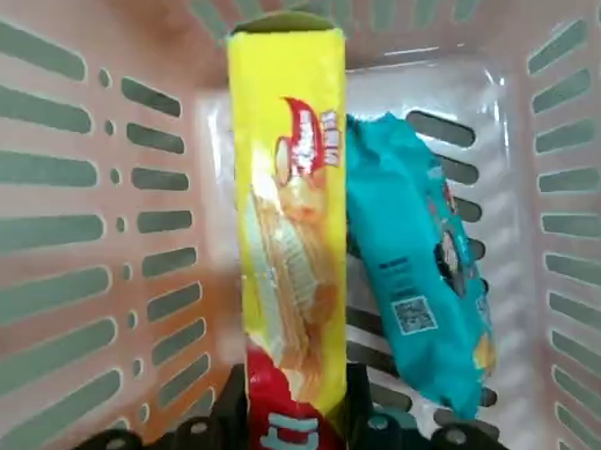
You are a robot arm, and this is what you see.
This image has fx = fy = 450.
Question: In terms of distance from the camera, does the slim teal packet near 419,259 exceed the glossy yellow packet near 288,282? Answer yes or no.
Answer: Yes

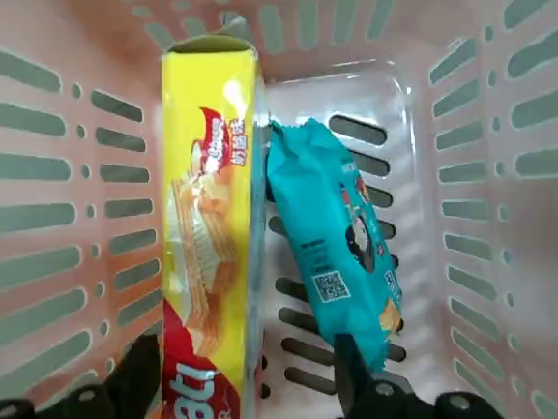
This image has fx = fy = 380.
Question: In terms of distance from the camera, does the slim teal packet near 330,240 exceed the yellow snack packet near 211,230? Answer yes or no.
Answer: Yes

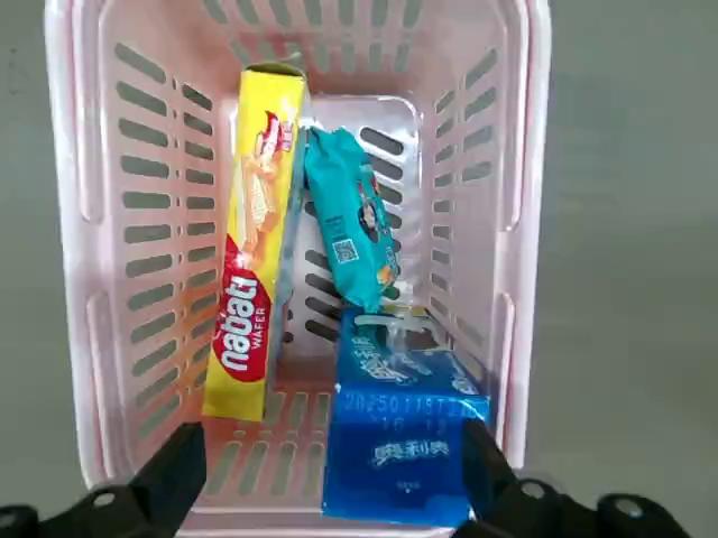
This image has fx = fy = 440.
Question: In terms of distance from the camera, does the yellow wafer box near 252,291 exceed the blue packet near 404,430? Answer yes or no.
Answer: Yes

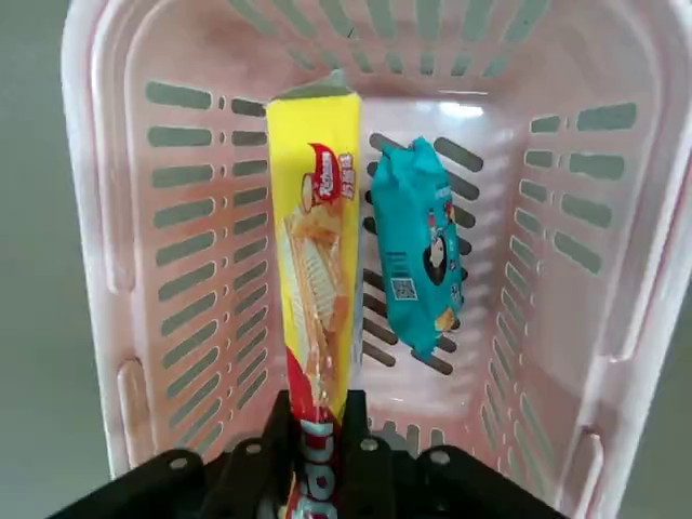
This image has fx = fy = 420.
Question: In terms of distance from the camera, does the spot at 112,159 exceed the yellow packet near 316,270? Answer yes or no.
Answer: Yes

